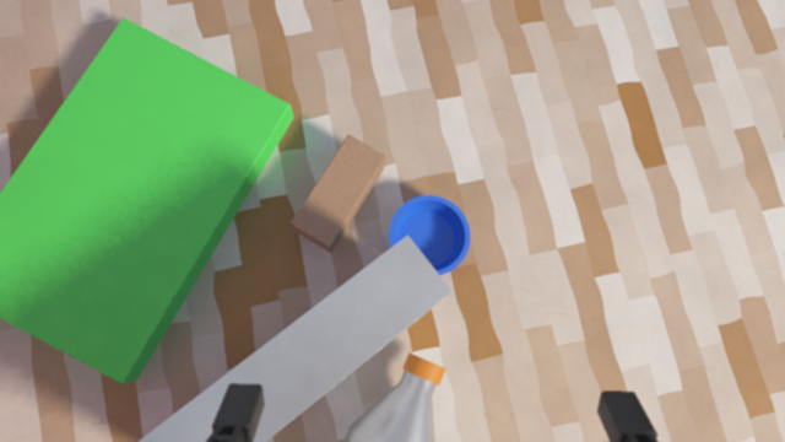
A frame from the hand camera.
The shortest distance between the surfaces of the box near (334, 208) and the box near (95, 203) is 5 centimeters.
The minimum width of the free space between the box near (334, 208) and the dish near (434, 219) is 3 centimeters.
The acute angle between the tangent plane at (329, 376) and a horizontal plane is 0 degrees.
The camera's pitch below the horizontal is 79 degrees.
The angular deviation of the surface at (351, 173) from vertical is 90 degrees.
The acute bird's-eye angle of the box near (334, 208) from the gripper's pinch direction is 60 degrees.
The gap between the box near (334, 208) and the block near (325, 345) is 4 centimeters.
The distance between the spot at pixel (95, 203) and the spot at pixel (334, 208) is 18 centimeters.
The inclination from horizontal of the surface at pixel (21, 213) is 0 degrees.
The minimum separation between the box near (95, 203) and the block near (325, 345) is 5 centimeters.
